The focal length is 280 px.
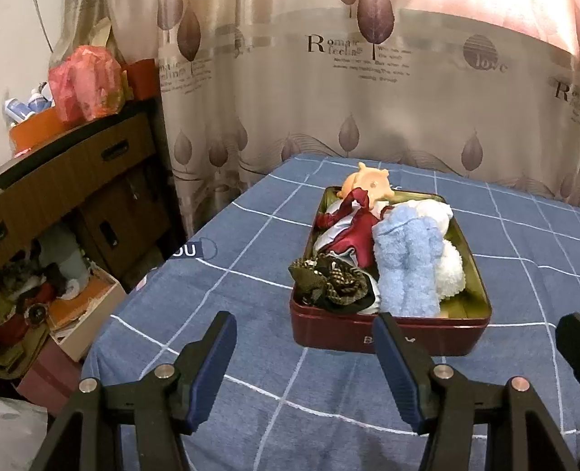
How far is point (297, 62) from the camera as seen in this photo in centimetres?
53.0

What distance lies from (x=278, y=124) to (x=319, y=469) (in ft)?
2.136

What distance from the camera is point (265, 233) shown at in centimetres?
38.8

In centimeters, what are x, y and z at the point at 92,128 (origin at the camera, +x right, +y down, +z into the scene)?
(-51.5, -27.6, 54.9)

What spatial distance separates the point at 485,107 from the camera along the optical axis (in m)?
0.422

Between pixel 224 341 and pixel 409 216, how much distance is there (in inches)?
7.91

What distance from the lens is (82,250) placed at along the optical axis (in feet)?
2.474

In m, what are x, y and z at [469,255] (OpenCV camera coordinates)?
(0.184, 0.020, 0.243)

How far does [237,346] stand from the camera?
9.28 inches

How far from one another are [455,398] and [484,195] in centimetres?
53.1

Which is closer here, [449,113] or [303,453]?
[303,453]

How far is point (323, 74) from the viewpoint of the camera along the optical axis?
53.0cm

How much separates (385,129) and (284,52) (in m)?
0.283

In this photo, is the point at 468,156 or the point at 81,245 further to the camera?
the point at 81,245

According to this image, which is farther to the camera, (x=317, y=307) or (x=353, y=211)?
(x=353, y=211)

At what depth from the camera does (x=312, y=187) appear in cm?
49.8

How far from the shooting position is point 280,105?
60.0cm

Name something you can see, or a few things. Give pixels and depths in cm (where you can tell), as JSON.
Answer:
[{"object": "light blue fluffy towel", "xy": [406, 268], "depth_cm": 22.8}, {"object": "blue checked tablecloth", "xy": [236, 291], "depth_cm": 29.7}, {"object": "brown wooden cabinet", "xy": [59, 182]}, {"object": "beige leaf-print curtain", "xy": [354, 64], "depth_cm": 48.5}, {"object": "white fluffy cloth", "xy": [451, 268], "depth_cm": 24.3}, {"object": "dark red rectangular metal tin", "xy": [335, 333], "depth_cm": 21.3}]
